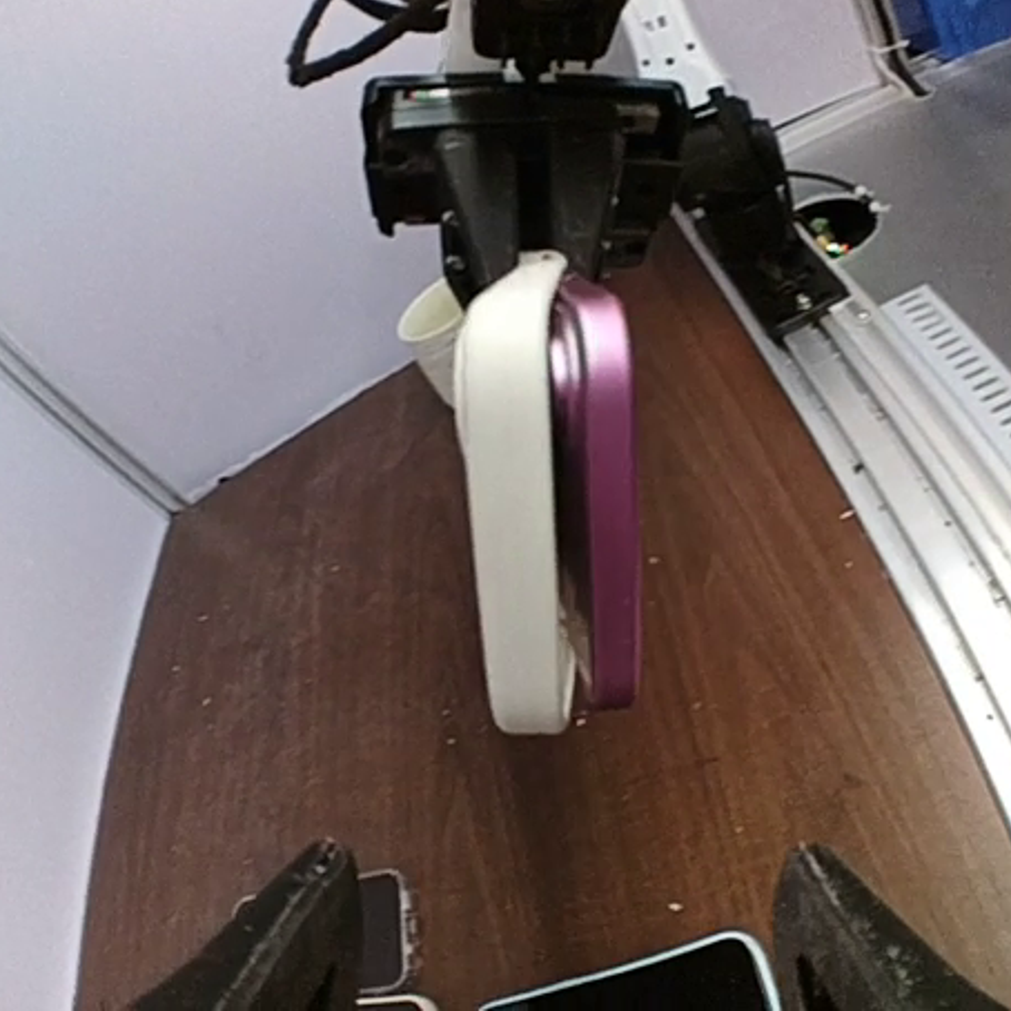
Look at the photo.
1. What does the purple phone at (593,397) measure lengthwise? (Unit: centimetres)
6.9 cm
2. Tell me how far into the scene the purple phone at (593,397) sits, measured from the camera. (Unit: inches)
4.0 in
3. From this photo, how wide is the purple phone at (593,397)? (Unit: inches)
0.5 in
